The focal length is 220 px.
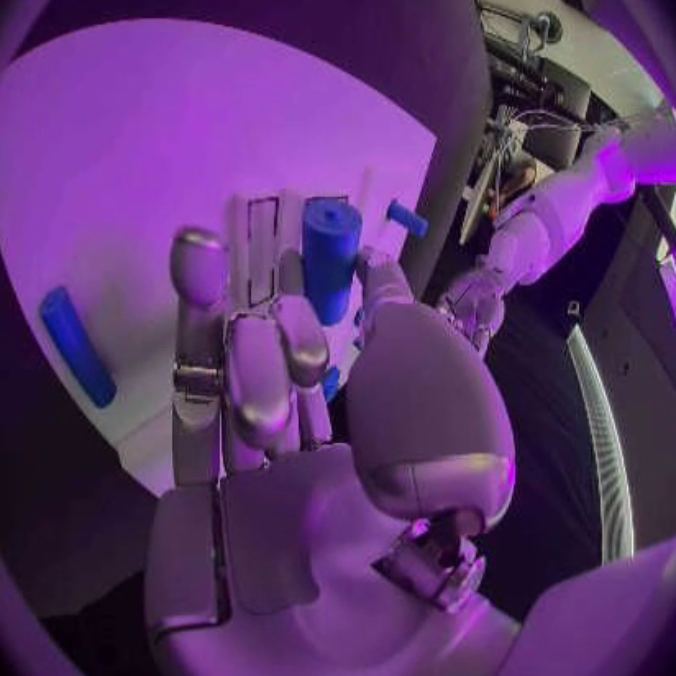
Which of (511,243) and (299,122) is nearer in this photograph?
(299,122)

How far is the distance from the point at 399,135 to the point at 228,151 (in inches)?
6.94

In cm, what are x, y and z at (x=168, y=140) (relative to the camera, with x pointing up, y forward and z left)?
(6.5, 6.0, 7.1)

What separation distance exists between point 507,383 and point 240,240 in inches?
60.61

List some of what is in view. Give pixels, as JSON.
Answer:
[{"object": "long blue bar", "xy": [76, 345]}, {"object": "cylinder", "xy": [332, 255]}]

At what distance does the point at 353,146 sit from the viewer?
145mm

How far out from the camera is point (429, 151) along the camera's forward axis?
0.824 feet

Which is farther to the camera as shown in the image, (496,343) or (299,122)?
(496,343)

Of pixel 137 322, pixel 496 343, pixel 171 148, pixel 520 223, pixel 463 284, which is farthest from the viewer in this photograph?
pixel 496 343

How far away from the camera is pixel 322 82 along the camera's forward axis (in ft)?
0.322

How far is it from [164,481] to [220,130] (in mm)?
219

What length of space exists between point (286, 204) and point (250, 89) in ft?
0.179

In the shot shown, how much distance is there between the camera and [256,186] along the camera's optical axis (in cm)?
10.6

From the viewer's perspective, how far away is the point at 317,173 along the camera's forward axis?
5.26 inches

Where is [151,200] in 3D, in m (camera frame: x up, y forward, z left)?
(0.046, 0.067, 0.081)

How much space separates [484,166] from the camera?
1.163m

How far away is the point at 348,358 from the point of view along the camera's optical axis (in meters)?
0.375

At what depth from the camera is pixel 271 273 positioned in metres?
0.134
